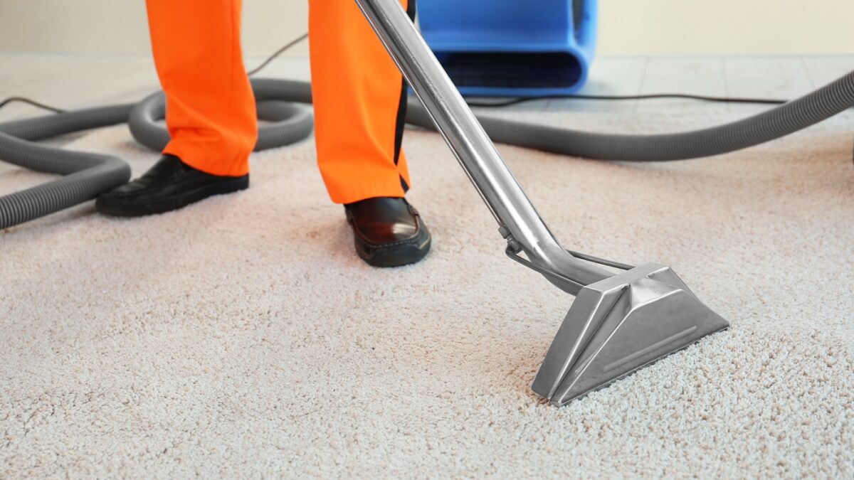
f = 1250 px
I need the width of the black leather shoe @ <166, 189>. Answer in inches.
About 3.7 inches

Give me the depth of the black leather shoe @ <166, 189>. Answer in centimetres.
About 223.1 centimetres

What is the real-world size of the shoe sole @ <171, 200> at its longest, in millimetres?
About 274 millimetres

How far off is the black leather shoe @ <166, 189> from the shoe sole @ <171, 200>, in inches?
About 0.9 inches

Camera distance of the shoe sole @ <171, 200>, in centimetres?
About 223.9 centimetres

